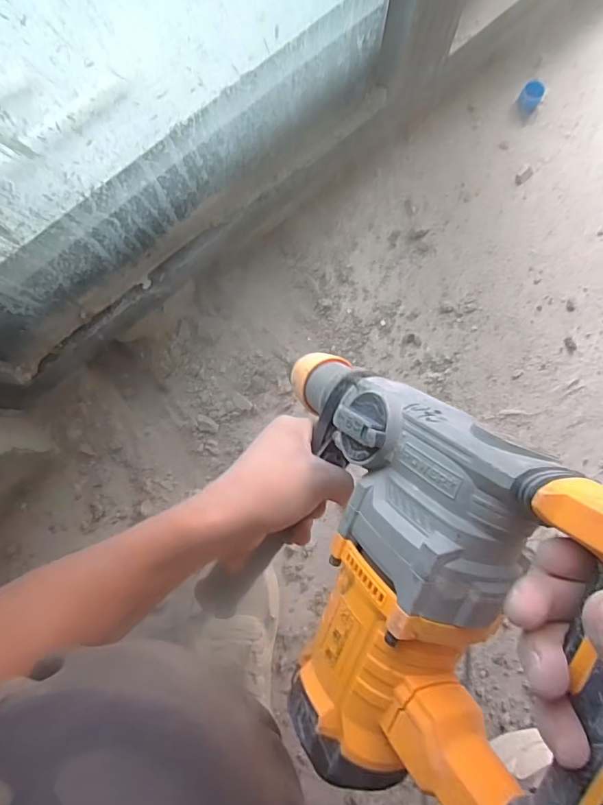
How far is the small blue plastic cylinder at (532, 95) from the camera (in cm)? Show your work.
Opposite edges: (540, 81), (520, 112)
Actual span: about 4.9 cm
Apparent span = sqrt((540 - 520)^2 + (112 - 81)^2) = 37 px
Focal length: about 440 px
Distance from the camera = focal length * actual span / apparent span = 440 * 4.9 / 37 = 58.3 cm
